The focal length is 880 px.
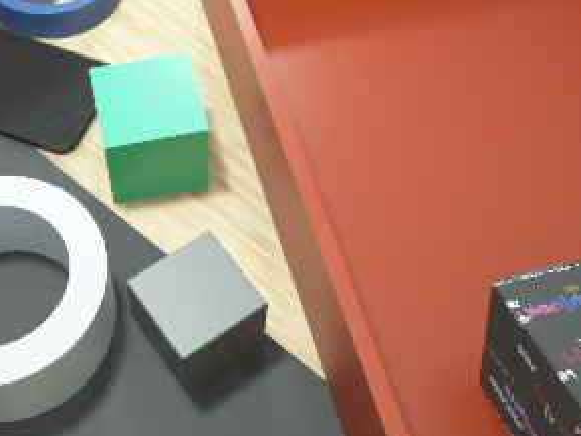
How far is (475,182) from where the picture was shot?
1.675 ft

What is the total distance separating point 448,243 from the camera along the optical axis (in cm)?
48.9

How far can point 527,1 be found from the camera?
0.585 meters

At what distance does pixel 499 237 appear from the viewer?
0.494 meters

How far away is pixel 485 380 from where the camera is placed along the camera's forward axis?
0.442 meters

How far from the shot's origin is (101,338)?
0.429 meters

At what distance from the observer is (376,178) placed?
0.507 m

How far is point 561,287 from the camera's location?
0.404m

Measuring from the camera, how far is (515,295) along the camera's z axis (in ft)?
1.313
